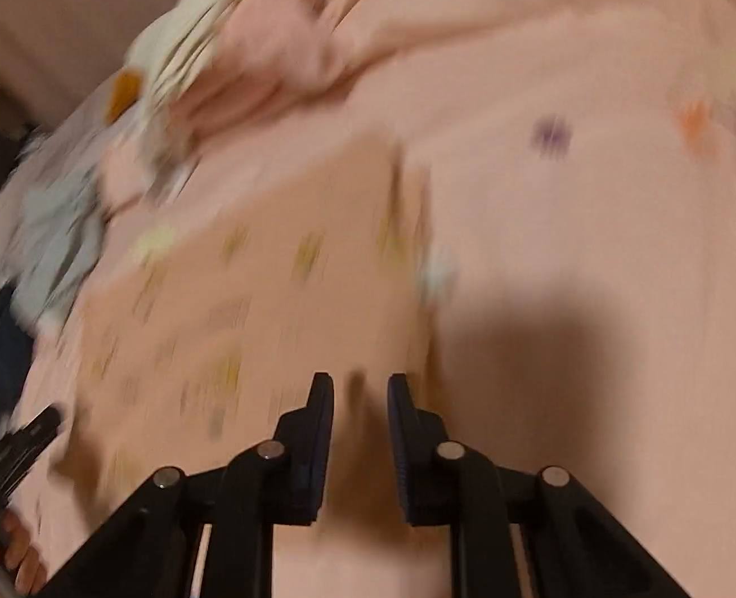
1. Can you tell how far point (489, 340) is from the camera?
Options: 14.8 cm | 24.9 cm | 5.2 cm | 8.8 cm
14.8 cm
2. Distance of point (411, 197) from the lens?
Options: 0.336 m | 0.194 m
0.194 m
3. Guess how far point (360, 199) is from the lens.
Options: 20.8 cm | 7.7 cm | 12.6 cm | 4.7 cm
20.8 cm
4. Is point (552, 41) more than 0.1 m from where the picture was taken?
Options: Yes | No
Yes
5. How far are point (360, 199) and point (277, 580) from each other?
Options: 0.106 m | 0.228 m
0.228 m
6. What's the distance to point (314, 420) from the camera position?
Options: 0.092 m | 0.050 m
0.092 m
